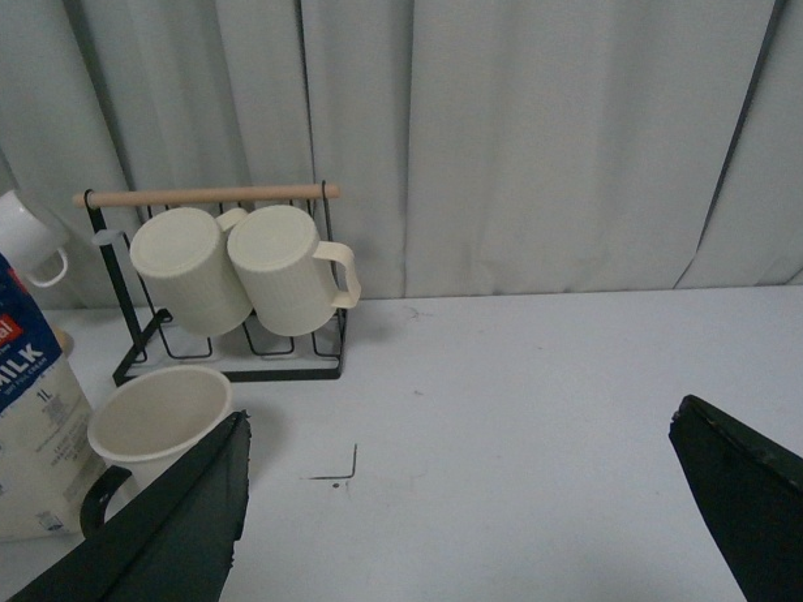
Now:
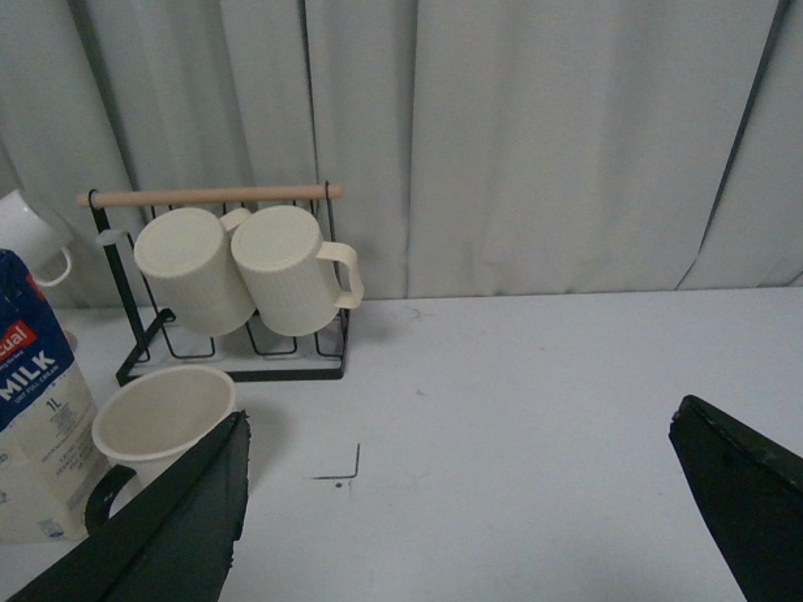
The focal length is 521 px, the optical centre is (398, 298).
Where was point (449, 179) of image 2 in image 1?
[446, 178]
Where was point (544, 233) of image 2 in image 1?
[541, 233]
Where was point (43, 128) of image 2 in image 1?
[39, 128]
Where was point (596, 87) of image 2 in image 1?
[593, 86]
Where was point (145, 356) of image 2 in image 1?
[142, 356]
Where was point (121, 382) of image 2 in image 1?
[118, 383]
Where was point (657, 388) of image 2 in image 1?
[655, 388]
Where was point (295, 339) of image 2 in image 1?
[292, 339]
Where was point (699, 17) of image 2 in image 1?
[696, 16]
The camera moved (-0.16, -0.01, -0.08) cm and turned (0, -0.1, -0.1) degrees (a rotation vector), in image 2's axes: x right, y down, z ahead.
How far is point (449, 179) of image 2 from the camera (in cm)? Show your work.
In image 1: (446, 178)
Lens distortion: small
Corrected for the turn = (446, 178) rotated by (0, 0.1, 0.1) degrees = (447, 178)
Shift in x = 447 - 449 = -2 px, too small to triangulate
Depth by eye ≈ 53.4 cm
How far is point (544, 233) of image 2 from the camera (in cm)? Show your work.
In image 1: (541, 233)
Lens distortion: small
Corrected for the turn = (541, 233) rotated by (0, 0.1, 0.1) degrees = (542, 233)
Shift in x = 542 - 544 = -2 px, too small to triangulate
Depth by eye ≈ 58.3 cm
